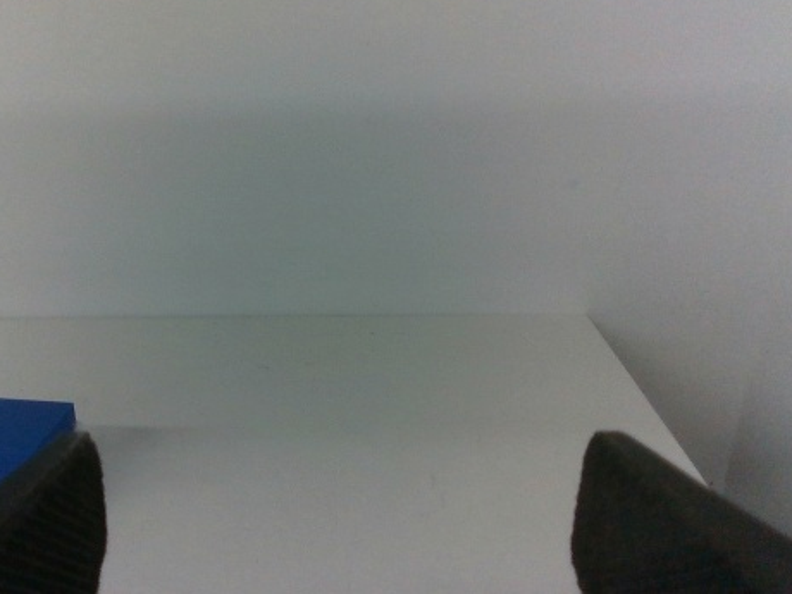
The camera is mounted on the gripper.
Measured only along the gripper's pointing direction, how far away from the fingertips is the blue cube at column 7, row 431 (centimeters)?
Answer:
approx. 25.3 centimeters
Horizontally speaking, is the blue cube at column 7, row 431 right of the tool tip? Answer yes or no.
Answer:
no
